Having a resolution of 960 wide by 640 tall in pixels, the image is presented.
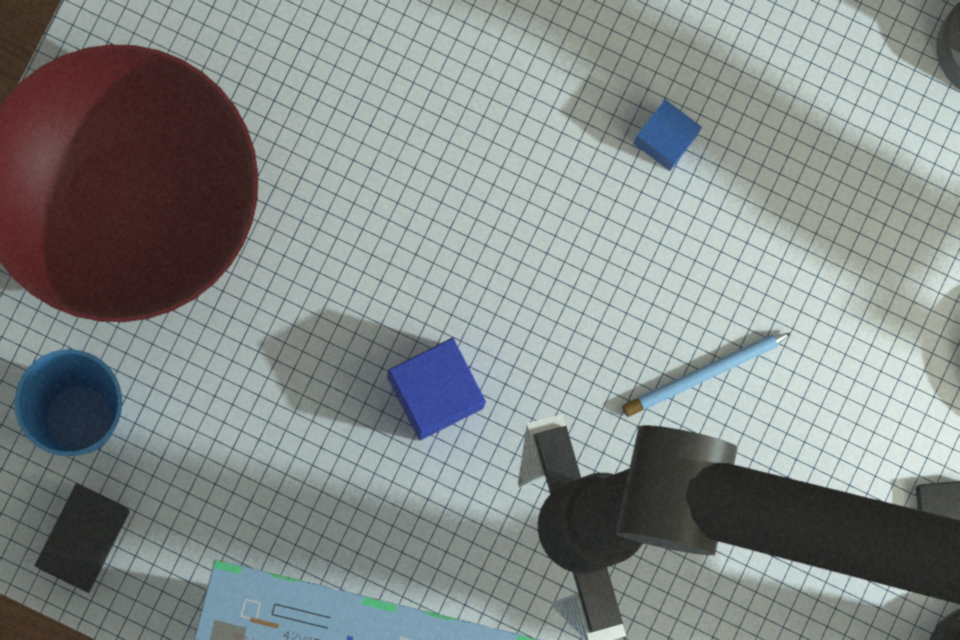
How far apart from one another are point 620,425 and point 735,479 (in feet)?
1.497

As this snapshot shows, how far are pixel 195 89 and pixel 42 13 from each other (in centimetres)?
75.2

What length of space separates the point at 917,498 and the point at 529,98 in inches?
15.59

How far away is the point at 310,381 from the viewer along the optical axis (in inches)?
97.56

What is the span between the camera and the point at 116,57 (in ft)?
8.016

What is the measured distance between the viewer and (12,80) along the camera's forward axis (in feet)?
10.367

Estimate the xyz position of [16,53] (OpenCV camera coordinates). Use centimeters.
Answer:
(-41.8, -24.0, 316.3)

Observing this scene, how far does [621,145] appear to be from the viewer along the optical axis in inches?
98.80

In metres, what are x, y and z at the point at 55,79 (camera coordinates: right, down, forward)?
(-0.296, -0.168, 2.446)

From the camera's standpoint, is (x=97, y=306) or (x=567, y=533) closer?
(x=567, y=533)

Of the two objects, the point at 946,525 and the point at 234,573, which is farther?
the point at 234,573

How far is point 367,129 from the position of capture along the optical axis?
2.503 metres

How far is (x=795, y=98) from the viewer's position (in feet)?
8.266

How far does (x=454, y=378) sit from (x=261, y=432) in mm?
147

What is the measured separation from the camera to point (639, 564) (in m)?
2.471

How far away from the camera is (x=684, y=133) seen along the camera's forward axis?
2.479m
